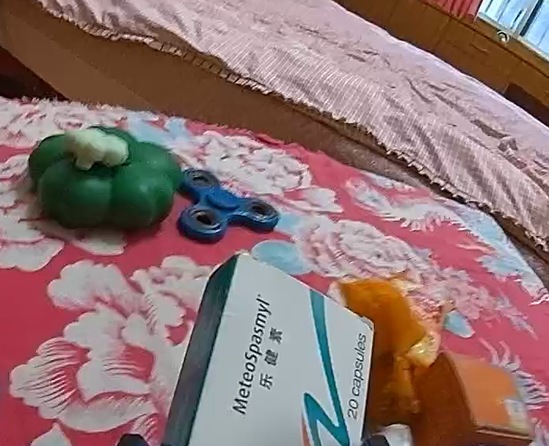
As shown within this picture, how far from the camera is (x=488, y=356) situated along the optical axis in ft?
0.985

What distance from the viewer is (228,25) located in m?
1.105

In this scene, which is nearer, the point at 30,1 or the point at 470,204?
the point at 470,204

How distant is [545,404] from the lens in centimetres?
28.1

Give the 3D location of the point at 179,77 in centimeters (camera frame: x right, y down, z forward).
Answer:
(-20.5, -33.0, 102.6)

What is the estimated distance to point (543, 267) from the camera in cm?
77.9

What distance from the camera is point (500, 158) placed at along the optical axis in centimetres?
90.2

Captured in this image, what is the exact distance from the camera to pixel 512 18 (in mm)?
3076

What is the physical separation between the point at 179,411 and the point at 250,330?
0.025 m

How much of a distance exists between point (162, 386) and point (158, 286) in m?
0.062

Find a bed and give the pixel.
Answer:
[305, 46]

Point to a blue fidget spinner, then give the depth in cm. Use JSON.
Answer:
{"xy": [222, 212], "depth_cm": 30.5}

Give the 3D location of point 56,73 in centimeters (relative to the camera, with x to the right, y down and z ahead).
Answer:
(-60.0, -45.0, 122.8)

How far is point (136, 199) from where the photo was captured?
257 mm

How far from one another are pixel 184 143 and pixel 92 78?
3.056 feet

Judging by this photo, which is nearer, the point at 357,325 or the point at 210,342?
the point at 210,342

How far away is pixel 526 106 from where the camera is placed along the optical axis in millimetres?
2747

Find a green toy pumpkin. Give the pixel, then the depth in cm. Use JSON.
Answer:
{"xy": [101, 179], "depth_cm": 25.2}

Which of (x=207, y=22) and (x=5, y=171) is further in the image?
(x=207, y=22)

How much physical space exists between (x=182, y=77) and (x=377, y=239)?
0.789m
